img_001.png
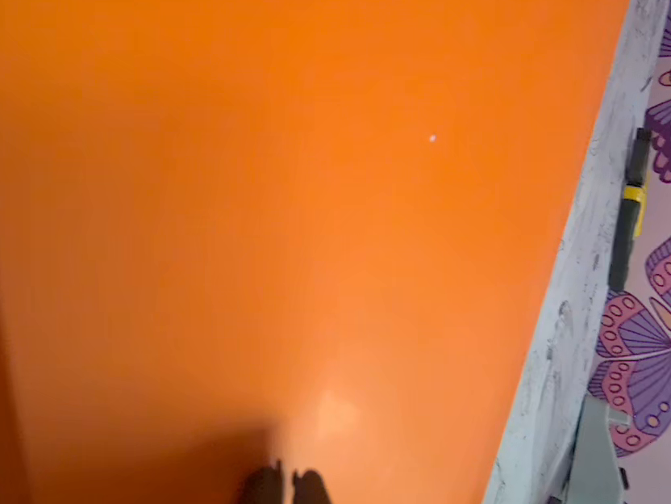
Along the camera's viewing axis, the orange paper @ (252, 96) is 68 millimeters out.
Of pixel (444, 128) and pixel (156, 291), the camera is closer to pixel (156, 291).
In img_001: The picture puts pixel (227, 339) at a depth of 78 millimeters.
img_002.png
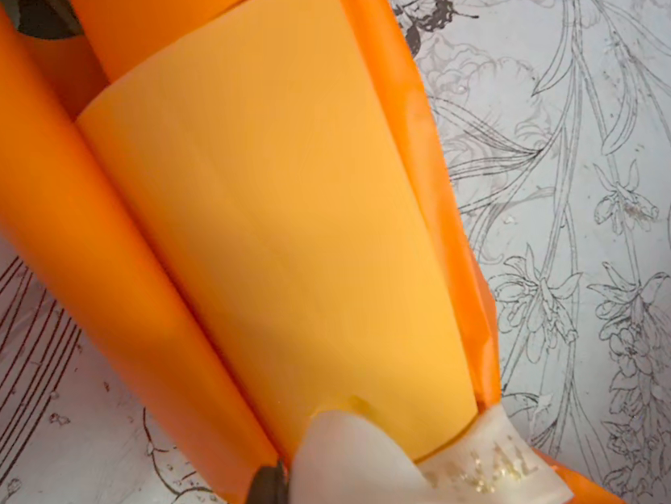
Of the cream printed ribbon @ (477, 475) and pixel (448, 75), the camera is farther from pixel (448, 75).
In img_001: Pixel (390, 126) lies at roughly 99 millimeters from the camera.
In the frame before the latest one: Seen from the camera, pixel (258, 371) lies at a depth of 87 millimeters.
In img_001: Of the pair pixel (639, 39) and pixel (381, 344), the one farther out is pixel (639, 39).
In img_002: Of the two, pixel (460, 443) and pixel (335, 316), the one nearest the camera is pixel (335, 316).
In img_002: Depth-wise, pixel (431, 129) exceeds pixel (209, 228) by 21 millimeters.
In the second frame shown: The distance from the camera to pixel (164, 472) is 181 millimeters.
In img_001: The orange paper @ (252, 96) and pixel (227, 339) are 32 millimeters apart.
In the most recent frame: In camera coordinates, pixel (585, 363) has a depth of 250 millimeters.
